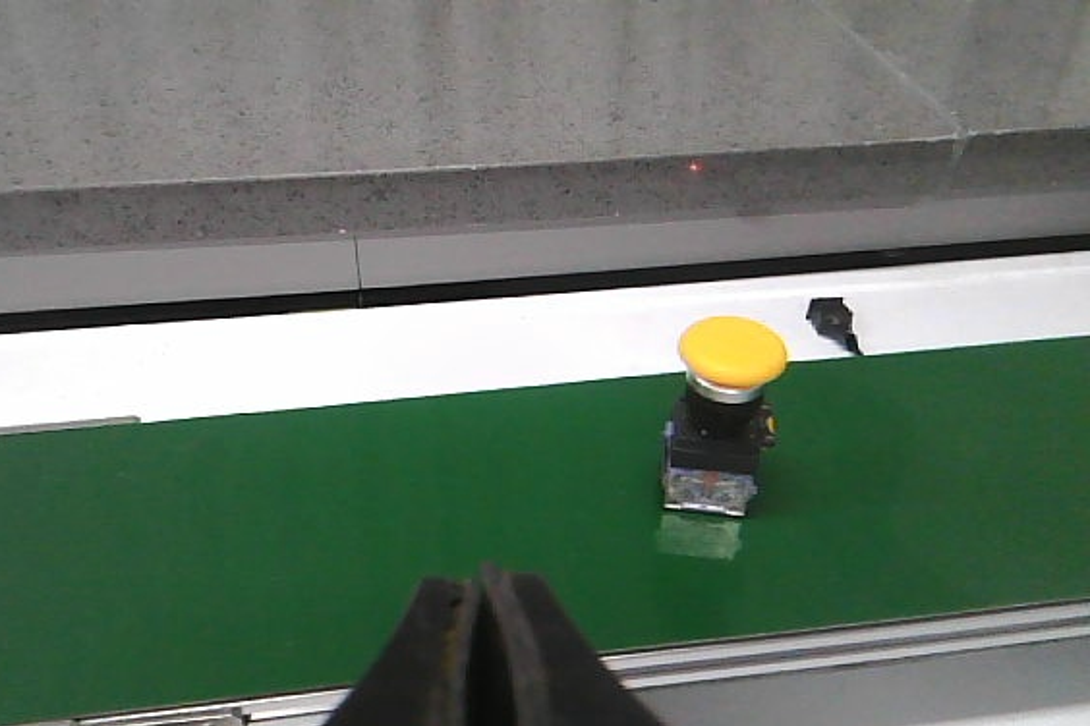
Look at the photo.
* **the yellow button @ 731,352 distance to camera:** 34.4 cm
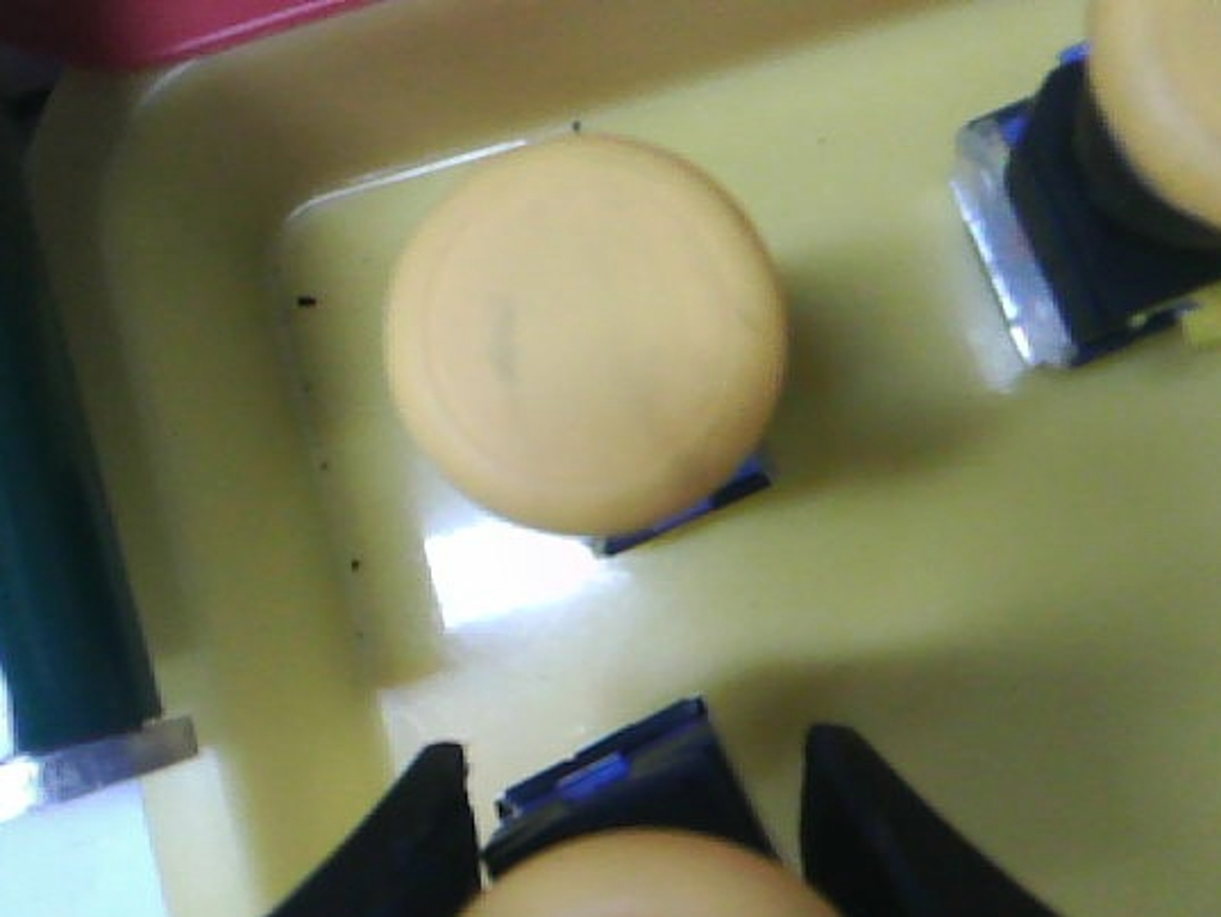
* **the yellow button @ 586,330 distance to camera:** 10.3 cm
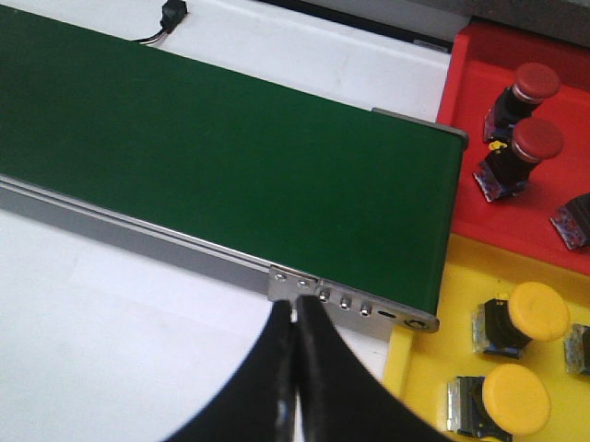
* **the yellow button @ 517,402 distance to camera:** 25.8 cm
